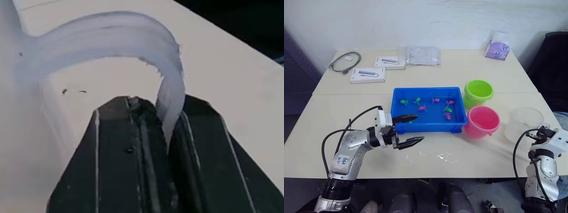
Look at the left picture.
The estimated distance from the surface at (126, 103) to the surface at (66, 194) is 2.4 centimeters.
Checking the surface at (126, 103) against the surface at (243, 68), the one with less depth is the surface at (126, 103).
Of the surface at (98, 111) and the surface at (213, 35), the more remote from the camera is the surface at (213, 35).
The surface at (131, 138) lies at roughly 6.9 centimeters from the camera.
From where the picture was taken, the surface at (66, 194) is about 6.2 centimeters away.
